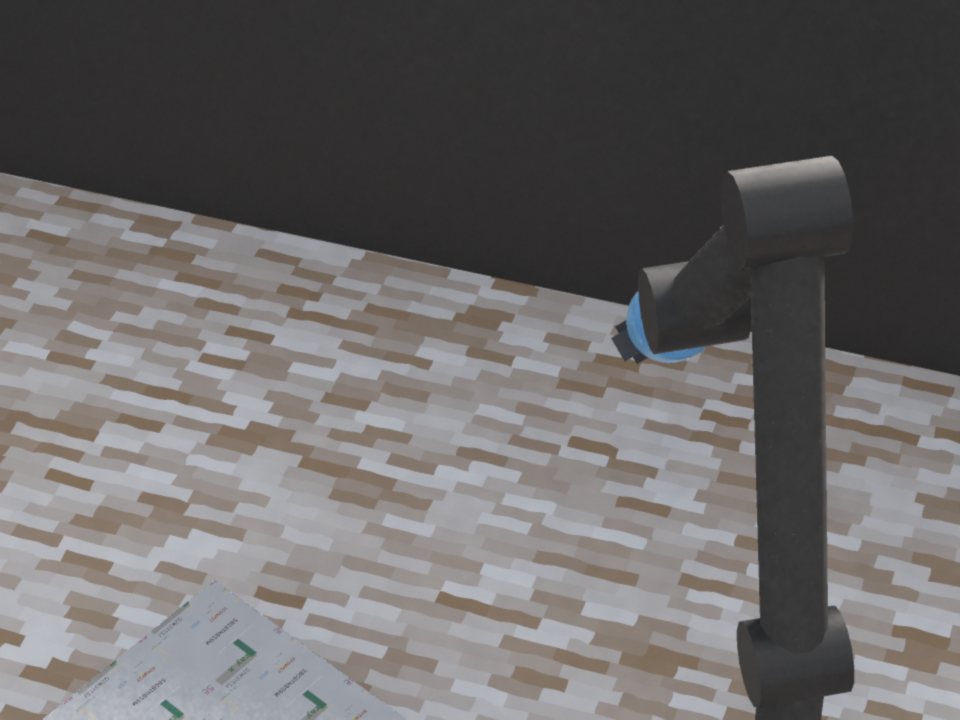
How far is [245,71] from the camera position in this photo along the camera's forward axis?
187.0 centimetres

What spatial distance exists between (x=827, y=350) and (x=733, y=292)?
0.516 meters

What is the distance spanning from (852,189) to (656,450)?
0.851 ft

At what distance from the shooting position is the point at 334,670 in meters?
1.567

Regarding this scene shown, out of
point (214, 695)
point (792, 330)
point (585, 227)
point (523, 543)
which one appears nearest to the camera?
point (792, 330)

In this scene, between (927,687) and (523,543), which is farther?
(523,543)

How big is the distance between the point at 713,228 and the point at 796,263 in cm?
53.9

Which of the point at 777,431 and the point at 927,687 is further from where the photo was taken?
the point at 927,687

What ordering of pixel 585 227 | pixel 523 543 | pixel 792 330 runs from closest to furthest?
pixel 792 330, pixel 523 543, pixel 585 227

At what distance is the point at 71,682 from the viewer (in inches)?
64.49

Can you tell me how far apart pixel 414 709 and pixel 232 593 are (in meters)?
0.157

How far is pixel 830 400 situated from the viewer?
1818 millimetres

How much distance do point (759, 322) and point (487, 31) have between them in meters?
0.530

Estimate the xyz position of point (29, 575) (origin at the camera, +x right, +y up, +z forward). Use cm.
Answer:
(-34.8, -16.6, 171.3)

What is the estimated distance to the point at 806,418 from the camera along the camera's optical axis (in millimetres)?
1327

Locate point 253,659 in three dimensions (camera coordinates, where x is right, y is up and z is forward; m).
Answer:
(-0.161, -0.213, 1.577)

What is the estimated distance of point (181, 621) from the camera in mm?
1604

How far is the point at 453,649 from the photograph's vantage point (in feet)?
5.407

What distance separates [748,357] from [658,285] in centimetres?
43.8

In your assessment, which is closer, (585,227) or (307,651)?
(307,651)

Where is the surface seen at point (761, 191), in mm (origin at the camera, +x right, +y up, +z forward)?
(160, 96, 1258)

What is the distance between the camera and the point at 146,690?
5.119ft

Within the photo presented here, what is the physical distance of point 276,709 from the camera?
60.82 inches
